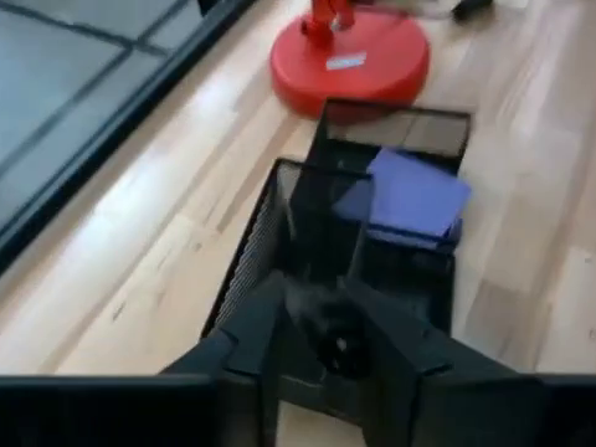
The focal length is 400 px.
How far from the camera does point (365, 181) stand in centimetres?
21.2

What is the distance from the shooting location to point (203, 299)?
0.917ft

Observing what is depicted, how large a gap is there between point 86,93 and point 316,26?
176.1 centimetres

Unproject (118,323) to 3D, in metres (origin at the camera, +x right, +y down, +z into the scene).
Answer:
(-0.126, 0.070, 0.276)

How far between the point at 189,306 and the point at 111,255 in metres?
0.082

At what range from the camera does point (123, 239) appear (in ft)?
1.026

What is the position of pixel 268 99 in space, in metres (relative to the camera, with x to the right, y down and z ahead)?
(-0.028, -0.116, 0.379)

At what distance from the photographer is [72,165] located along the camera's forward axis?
33.8cm

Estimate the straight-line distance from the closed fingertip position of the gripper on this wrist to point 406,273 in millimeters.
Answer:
163

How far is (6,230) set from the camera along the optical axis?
31.2 cm

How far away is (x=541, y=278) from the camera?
10.46 inches

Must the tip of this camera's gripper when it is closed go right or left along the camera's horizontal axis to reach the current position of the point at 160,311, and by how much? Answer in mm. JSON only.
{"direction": "left", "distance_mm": 102}

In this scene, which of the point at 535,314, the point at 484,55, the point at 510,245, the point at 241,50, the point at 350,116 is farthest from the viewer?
the point at 241,50

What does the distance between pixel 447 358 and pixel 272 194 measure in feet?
0.510

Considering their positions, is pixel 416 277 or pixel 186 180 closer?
pixel 416 277

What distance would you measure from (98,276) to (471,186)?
28.9cm

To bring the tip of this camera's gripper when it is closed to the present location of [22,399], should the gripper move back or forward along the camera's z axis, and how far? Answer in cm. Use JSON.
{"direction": "back", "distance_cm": 7.6}

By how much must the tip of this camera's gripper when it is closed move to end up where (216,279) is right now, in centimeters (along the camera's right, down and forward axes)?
(-6.4, 2.1, 17.7)

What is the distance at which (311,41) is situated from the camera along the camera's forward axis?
14.66 inches

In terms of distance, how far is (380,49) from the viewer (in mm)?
360

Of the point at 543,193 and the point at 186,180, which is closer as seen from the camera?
the point at 543,193

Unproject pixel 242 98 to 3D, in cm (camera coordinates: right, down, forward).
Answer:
(-5.3, -11.9, 38.4)

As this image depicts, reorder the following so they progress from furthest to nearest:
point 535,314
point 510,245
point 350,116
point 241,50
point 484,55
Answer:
1. point 241,50
2. point 484,55
3. point 350,116
4. point 510,245
5. point 535,314

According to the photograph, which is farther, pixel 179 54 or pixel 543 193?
pixel 179 54

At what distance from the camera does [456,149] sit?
0.298 meters

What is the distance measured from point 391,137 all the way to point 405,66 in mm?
70

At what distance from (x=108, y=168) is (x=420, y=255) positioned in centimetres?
27.5
